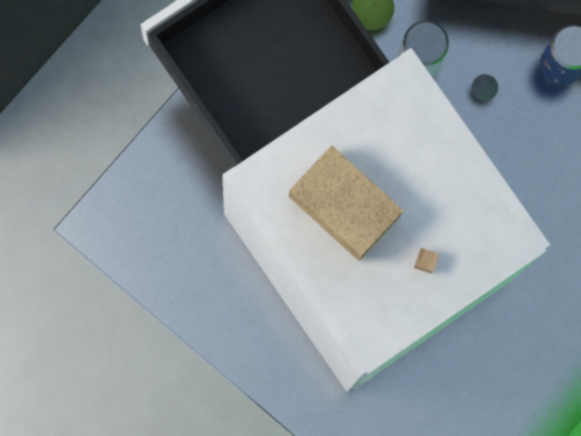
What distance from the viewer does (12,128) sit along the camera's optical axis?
383.2 centimetres

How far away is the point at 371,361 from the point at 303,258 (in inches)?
6.30

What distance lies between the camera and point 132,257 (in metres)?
3.109

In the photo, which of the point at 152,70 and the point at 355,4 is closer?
the point at 355,4

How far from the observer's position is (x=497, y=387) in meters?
3.096

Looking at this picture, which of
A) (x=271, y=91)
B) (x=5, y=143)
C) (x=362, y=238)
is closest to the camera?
(x=362, y=238)

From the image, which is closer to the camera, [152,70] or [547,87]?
[547,87]

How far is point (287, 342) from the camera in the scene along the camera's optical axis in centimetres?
309.7

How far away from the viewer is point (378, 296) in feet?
9.016

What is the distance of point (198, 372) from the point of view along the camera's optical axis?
12.397 ft

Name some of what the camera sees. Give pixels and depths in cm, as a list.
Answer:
- can [427, 44]: 303.9 cm

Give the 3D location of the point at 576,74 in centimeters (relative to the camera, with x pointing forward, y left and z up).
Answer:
(309.1, -41.7, 20.8)

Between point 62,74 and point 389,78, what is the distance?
3.915ft

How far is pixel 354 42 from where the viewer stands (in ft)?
9.540

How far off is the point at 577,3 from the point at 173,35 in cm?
62.1

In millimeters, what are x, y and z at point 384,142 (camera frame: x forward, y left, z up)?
(2776, -123, 99)

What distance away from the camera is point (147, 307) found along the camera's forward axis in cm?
309.9

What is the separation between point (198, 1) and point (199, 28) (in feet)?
0.254
